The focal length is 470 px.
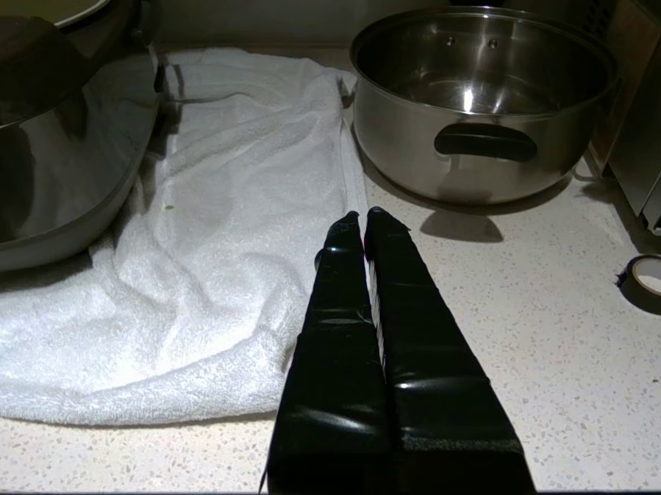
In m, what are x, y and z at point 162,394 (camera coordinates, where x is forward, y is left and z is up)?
(0.306, 0.109, -0.095)

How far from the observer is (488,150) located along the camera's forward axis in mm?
352

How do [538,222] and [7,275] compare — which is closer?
[7,275]

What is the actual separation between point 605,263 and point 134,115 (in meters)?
0.453

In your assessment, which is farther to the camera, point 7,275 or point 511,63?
point 511,63

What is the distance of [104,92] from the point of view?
0.375 meters

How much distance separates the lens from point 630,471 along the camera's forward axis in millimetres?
305

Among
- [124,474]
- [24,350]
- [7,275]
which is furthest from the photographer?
[7,275]

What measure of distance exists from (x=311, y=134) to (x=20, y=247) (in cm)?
32.1

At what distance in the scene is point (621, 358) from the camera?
36.4cm

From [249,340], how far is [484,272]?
22.1 cm

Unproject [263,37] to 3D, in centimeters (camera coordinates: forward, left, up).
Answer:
(68.1, 9.7, 30.2)

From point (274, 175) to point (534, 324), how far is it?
0.292 meters

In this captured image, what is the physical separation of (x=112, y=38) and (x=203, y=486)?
350 mm

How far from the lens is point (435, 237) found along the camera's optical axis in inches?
17.73

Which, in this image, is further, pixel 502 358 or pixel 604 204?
pixel 604 204

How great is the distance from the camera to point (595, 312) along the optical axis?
0.393 m

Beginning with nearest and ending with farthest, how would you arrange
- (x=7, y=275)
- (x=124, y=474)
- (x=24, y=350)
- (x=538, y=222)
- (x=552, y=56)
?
(x=124, y=474)
(x=24, y=350)
(x=7, y=275)
(x=538, y=222)
(x=552, y=56)

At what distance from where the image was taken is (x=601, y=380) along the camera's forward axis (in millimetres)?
350

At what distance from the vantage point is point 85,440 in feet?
1.043

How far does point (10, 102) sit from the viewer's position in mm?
296

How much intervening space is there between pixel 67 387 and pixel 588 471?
0.355 meters

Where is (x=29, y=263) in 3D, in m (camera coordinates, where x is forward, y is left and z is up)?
(0.368, 0.235, -0.012)
